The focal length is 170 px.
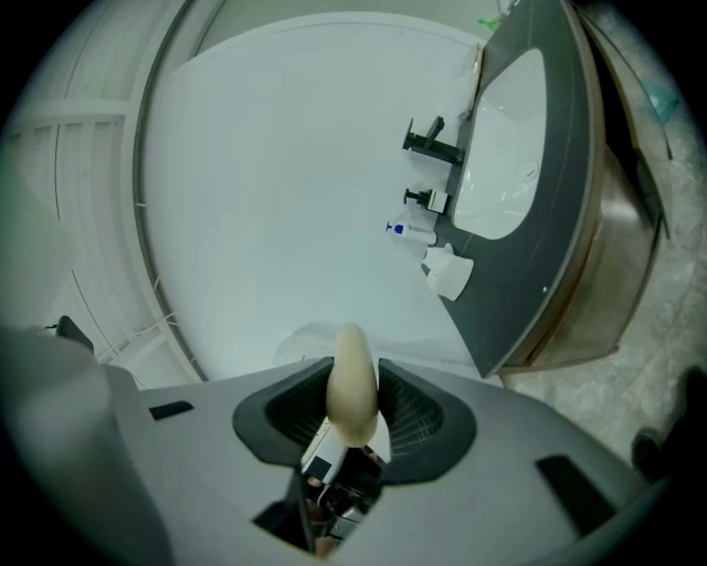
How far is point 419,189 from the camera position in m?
0.514

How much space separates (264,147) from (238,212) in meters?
0.309

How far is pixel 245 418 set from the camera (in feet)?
0.134

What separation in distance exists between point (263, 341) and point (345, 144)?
116.8cm

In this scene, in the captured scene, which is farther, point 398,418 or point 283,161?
point 283,161

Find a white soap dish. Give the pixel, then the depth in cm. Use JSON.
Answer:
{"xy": [446, 272], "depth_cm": 30.9}

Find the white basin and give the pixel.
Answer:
(503, 145)

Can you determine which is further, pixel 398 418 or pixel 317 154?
pixel 317 154

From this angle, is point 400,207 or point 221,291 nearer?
point 400,207

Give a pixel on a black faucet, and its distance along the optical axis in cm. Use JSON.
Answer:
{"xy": [430, 137], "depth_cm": 36.5}

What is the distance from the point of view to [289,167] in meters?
0.536

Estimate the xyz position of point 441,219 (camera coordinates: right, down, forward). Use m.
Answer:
(0.288, -0.208, 0.504)

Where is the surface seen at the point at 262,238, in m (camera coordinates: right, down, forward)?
(-0.414, -0.194, 0.680)

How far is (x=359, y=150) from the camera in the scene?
1.593ft

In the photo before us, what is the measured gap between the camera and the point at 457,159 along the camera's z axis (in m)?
0.392

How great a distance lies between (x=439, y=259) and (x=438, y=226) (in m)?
0.270

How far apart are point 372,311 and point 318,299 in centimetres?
26.0

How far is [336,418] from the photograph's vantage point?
0.079 metres

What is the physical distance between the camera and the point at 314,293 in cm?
76.9

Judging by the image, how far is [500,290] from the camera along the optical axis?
0.211 metres
